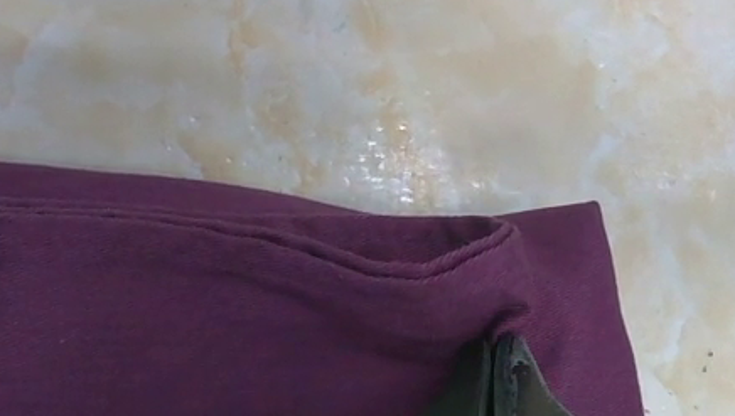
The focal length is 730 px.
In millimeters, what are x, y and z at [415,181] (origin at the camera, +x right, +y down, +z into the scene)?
(16, -8, 228)

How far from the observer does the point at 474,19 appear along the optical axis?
0.777 feet

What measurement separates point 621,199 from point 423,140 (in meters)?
0.067

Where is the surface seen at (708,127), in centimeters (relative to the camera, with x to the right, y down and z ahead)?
(11.6, -2.8, 23.5)

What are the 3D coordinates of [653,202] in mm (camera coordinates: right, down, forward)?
(94, -2, 230)

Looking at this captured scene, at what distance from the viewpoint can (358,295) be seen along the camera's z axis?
0.146m

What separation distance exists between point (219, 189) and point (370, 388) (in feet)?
0.309

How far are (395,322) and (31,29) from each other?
15.0 centimetres

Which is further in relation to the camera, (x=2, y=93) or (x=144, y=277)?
(x=2, y=93)

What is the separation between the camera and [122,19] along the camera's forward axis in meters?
0.232

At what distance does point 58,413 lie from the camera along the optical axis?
0.146m

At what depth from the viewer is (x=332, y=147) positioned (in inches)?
8.99

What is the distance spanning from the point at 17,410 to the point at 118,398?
0.058 ft

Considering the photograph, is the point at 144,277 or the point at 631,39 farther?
the point at 631,39

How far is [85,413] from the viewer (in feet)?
0.480

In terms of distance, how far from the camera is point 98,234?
14.5cm

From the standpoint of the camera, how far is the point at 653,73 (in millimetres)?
237

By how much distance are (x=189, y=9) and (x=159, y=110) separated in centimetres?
3.2

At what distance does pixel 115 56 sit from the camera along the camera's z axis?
23.0 centimetres

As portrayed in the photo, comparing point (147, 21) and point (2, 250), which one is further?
point (147, 21)

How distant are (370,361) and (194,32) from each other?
0.129 meters
